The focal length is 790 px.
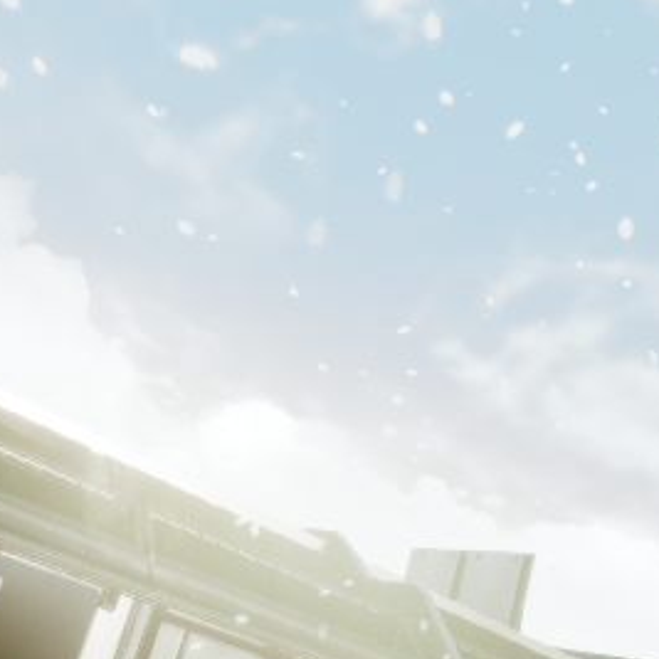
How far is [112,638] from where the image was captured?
551cm

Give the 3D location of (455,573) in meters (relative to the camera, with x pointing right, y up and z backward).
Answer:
(2.90, -5.83, -18.26)

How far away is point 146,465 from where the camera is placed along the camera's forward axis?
361 inches

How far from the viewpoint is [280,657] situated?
622 cm

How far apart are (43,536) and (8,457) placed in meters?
1.45

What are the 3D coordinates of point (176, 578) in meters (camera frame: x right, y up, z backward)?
(-1.31, -2.15, -6.38)

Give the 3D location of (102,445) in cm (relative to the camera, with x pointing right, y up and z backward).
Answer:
(-267, -139, -888)

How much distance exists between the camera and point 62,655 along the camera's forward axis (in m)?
5.25

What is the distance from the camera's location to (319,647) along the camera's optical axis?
6.98 meters

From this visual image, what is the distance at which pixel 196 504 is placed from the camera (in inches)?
356

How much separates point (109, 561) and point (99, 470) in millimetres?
2471

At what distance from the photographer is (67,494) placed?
1040cm

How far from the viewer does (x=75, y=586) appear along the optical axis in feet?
17.8

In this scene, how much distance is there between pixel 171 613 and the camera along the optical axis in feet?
18.7
